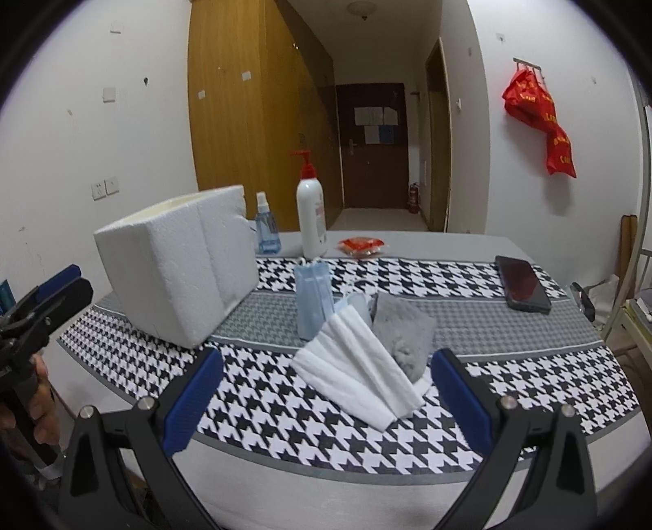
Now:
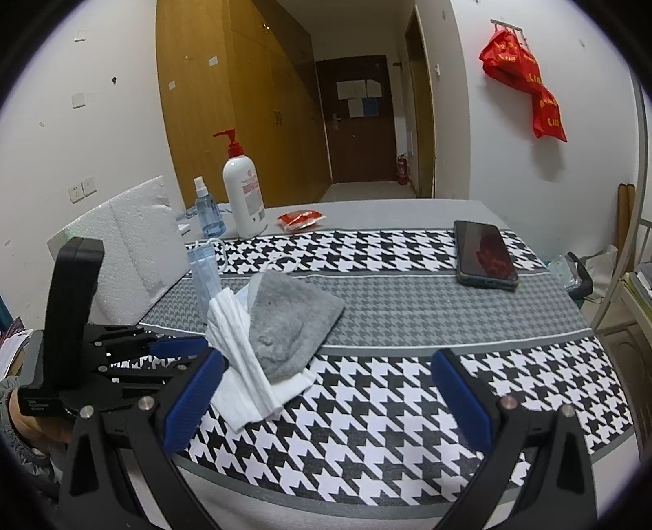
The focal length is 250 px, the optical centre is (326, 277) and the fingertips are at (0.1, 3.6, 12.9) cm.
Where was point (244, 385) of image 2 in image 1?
[373, 390]
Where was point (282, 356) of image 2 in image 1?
[415, 363]
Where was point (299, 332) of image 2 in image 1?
[415, 344]
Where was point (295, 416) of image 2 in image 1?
[425, 411]
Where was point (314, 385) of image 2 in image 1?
[432, 387]
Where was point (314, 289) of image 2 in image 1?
[417, 310]
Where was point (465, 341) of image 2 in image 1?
[524, 349]
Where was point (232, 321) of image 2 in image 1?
[365, 335]
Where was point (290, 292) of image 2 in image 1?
[401, 312]
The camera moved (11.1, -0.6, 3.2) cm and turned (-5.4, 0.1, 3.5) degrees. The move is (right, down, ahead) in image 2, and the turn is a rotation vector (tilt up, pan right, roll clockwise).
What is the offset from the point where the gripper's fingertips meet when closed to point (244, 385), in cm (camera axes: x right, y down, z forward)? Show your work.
Same point in image 1: (373, 390)
Lens distortion: too large to triangulate
Estimated depth ≈ 17.4 cm
Right of the camera ≈ -6.4 cm
Down from the camera ≈ 8.4 cm
From the fingertips = (right, down, depth) − fingertips = (-6.4, 8.4, 17.4) − (0.1, 3.6, 12.9) = (-6.5, 4.8, 4.5) cm
Would the fingertips close on that exact spot? no
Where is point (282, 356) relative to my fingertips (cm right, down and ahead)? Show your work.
Same point in image 1: (415, 363)
Lens distortion: too large to triangulate
Estimated depth ≈ 17.0 cm
Right of the camera ≈ -3.2 cm
Down from the camera ≈ 5.6 cm
From the fingertips = (right, down, depth) − fingertips = (-3.2, 5.6, 17.0) − (0.1, 3.6, 12.9) = (-3.3, 2.0, 4.1) cm
Would the fingertips close on that exact spot? no
